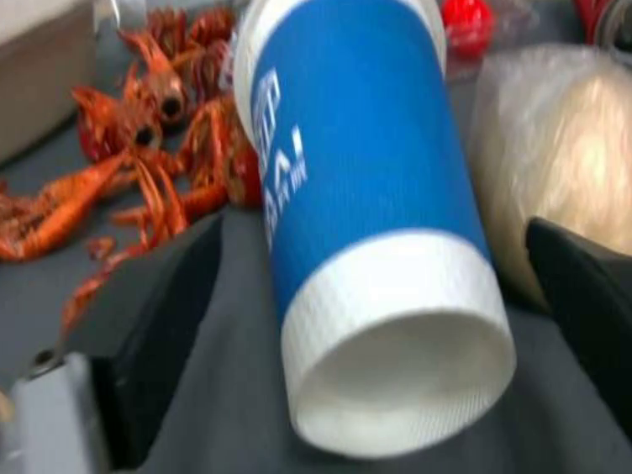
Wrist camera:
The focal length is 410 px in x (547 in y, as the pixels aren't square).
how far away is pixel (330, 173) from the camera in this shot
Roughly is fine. approximately 11 cm
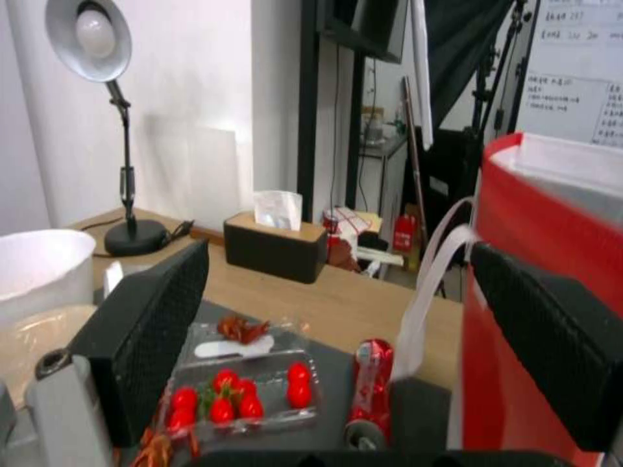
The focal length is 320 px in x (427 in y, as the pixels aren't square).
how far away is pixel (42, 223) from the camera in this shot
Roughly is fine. approximately 111 cm
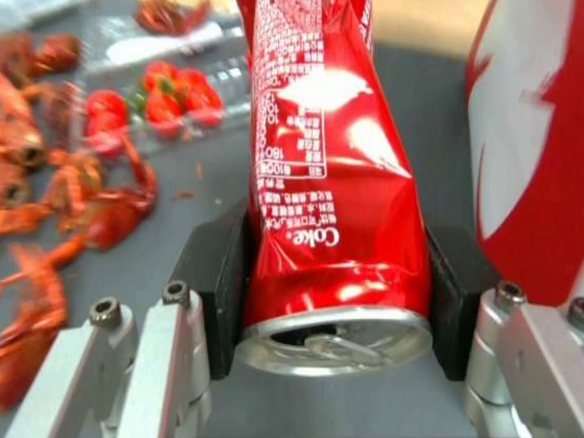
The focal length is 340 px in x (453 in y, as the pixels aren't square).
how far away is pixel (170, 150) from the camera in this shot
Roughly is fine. approximately 31 cm
